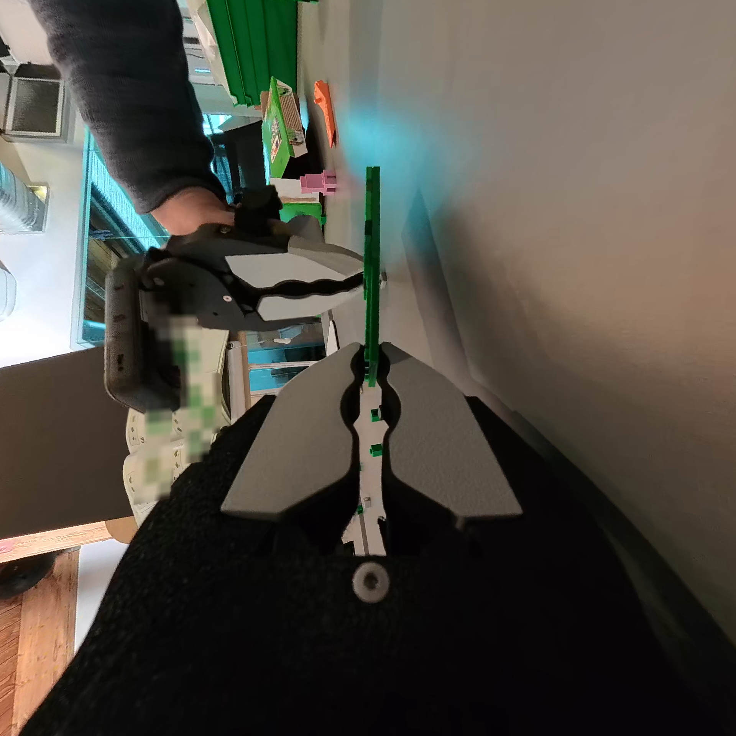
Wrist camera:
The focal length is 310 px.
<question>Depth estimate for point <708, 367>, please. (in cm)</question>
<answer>5.2 centimetres.</answer>
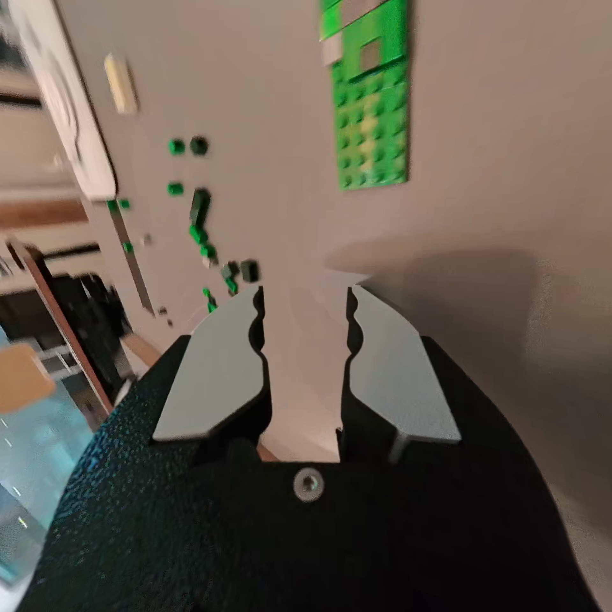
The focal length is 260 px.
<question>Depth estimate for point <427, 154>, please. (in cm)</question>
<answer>10.1 centimetres.</answer>
